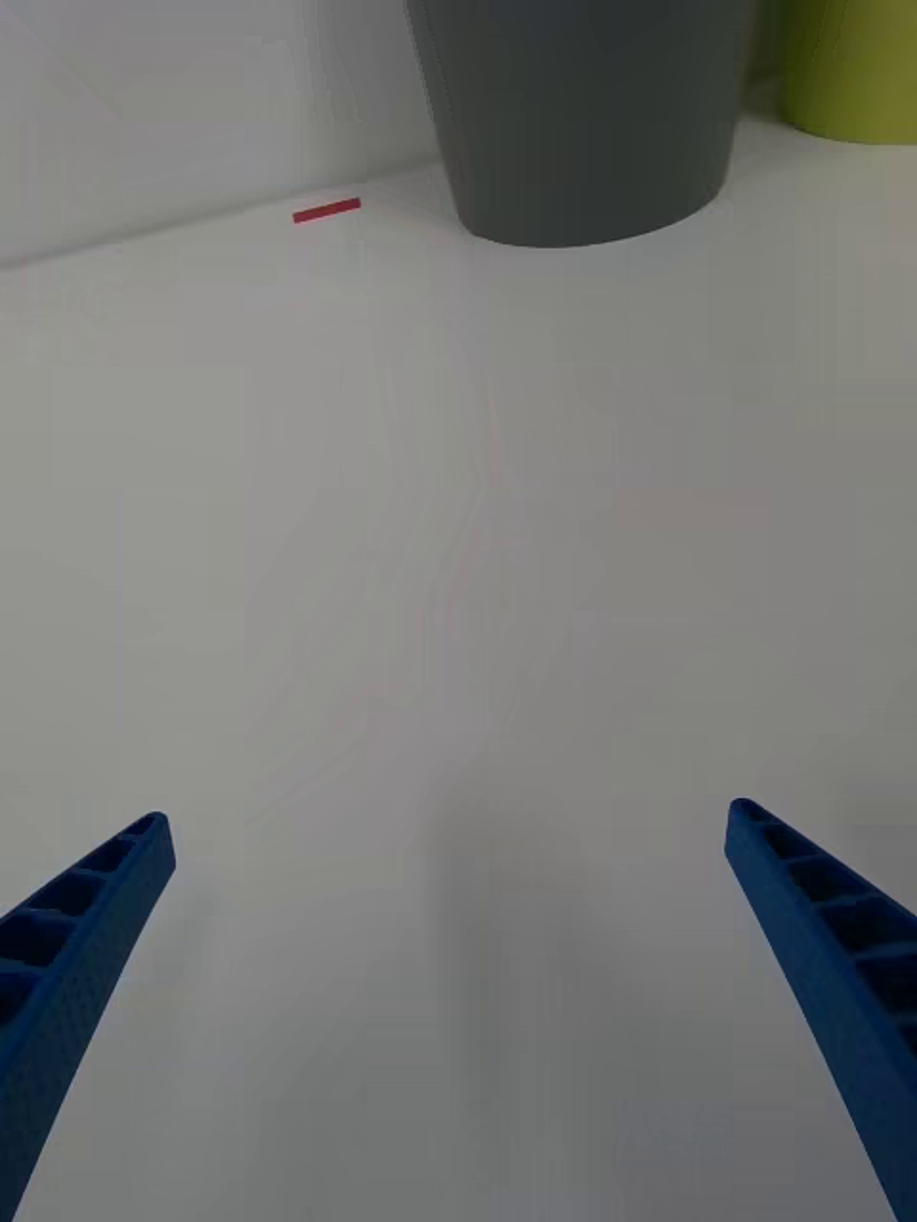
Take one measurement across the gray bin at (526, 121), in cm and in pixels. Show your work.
Physical span ≈ 15.3 cm
Edges: (436, 123), (732, 123)
Span in the image = 732 − 436 = 296 px
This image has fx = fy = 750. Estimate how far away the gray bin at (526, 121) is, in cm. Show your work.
Depth = focal length × physical span / span in the image = 750 × 15.3 / 296 = 38.8 cm
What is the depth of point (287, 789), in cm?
20.7
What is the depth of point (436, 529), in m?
0.267
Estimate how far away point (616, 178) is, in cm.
37.1
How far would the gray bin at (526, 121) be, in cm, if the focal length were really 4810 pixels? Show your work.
Depth = focal length × physical span / span in the image = 4810 × 15.3 / 296 = 248.6 cm
